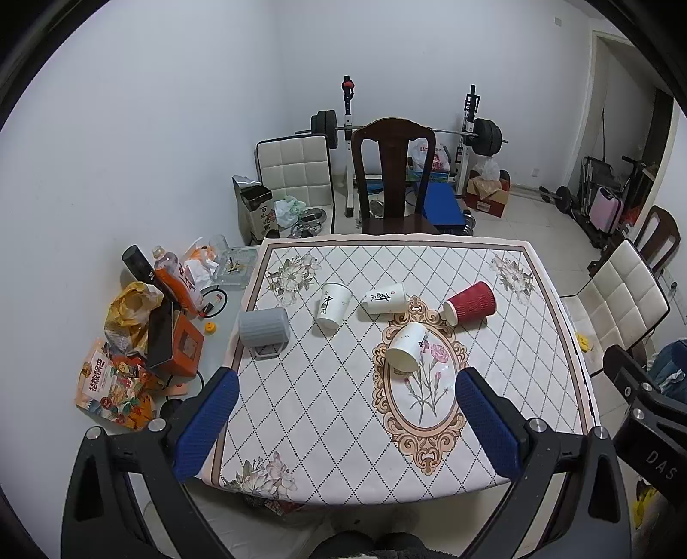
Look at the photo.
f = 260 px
If the image is covered over from the bottom upward, is the red cup near (470, 302) hidden before the oval flower medallion?
no
If you reflected this image in a mirror held along its side edge, would the reflection show the oval flower medallion to the right or left of the grey mug?
left
Listing them left to right as the camera sees them, which should I name first, the grey mug or the oval flower medallion?
the grey mug
